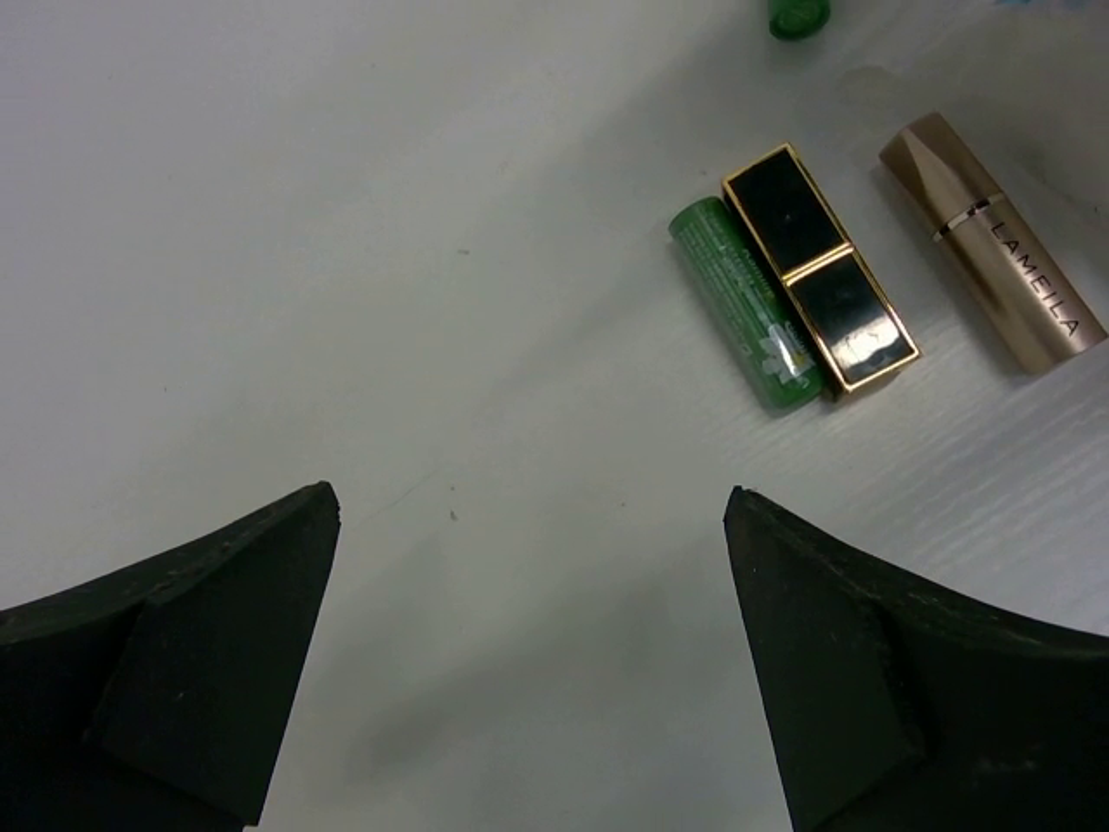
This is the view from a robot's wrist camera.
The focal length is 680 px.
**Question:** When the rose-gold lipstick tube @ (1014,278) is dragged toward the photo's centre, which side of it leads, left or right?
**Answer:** left

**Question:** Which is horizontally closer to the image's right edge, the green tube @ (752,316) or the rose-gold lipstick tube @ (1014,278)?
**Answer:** the rose-gold lipstick tube

